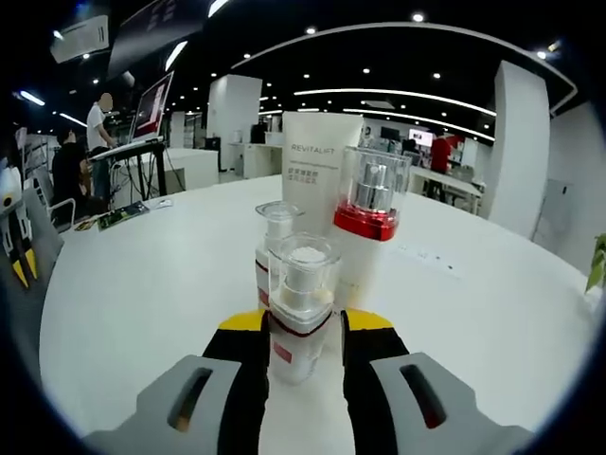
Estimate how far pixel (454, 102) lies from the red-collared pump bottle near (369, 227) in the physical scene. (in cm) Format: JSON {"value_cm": 528.6}
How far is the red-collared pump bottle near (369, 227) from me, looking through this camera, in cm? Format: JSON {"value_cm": 10.2}
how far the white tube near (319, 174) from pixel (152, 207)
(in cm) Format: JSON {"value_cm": 52.8}
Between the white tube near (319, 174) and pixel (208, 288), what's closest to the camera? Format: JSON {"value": "white tube near (319, 174)"}
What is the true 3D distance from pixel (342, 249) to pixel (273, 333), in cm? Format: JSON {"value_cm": 6.3}
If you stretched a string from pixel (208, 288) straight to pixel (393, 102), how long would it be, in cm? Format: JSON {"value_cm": 642.3}
